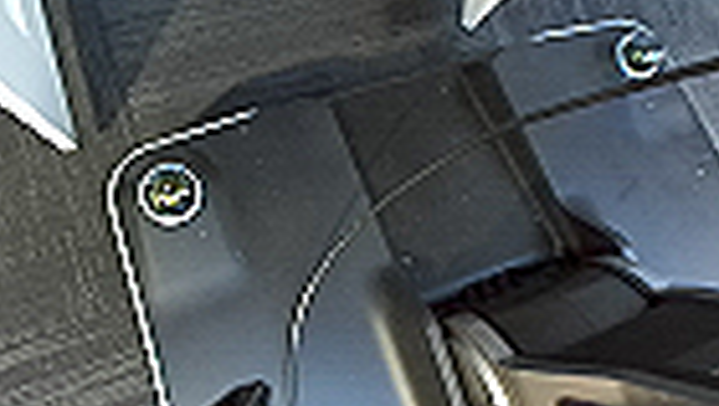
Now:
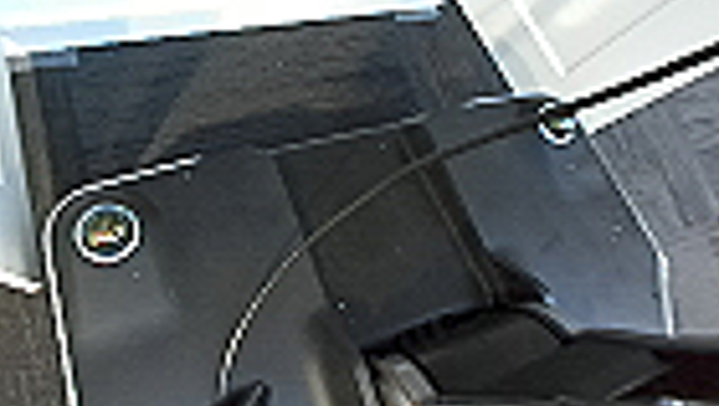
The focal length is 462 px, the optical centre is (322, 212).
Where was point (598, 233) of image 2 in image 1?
[680, 178]
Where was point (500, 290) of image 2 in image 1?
[572, 242]
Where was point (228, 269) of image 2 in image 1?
[292, 227]
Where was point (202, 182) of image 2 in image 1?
[259, 135]
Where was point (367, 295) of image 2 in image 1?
[431, 248]
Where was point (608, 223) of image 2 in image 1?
[692, 166]
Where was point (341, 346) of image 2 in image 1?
[409, 303]
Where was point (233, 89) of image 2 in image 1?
[277, 30]
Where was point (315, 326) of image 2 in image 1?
[384, 282]
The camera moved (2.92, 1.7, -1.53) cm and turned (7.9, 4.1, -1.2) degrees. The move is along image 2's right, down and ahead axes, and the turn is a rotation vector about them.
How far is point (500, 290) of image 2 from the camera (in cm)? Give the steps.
Match in image 1: (572, 242)
Lens distortion: small
Corrected for the turn = (572, 242) rotated by (-7.9, -4.1, 1.2) degrees = (534, 310)
Shift in x = 534 - 500 = 34 px
Pixels from centre = 534 - 322 = 212 px
Depth = (focal length * move right - pixels from centre * move ahead) / shift = (462 * 2.92 - 212 * (-1.53)) / 34 = (1349.04 - (-324.36)) / 34 = 1673.4 / 34 = 49.2 cm
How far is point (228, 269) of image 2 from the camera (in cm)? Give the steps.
Match in image 1: (292, 227)
Lens distortion: small
Corrected for the turn = (292, 227) rotated by (-7.9, -4.1, 1.2) degrees = (257, 291)
Shift in x = 257 - 228 = 29 px
Pixels from centre = 257 - 322 = -65 px
Depth = (focal length * move right - pixels from centre * move ahead) / shift = (462 * 2.92 - (-65) * (-1.53)) / 29 = (1349.04 - 99.45) / 29 = 1249.59 / 29 = 43.1 cm
